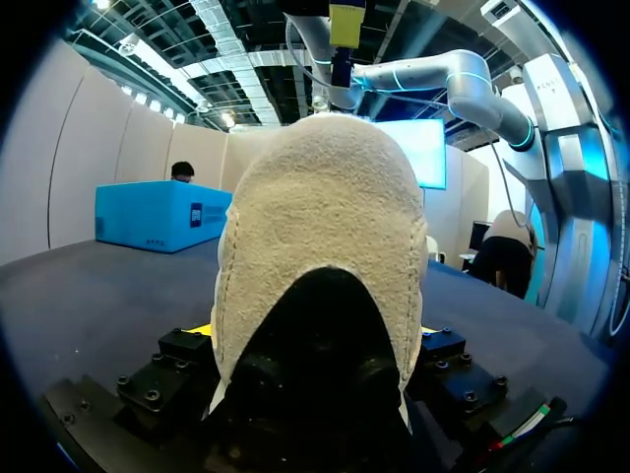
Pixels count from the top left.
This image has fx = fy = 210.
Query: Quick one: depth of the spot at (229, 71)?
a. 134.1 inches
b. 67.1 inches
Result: a
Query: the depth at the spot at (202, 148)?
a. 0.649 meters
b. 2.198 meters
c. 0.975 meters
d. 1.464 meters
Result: b
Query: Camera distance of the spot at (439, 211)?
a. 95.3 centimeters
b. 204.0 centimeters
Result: b
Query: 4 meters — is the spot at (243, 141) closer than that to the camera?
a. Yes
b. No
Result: a
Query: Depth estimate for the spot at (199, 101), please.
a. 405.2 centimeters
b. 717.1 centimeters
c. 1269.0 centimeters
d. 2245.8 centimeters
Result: a
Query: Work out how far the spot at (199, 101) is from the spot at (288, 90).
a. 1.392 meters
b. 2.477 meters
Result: b
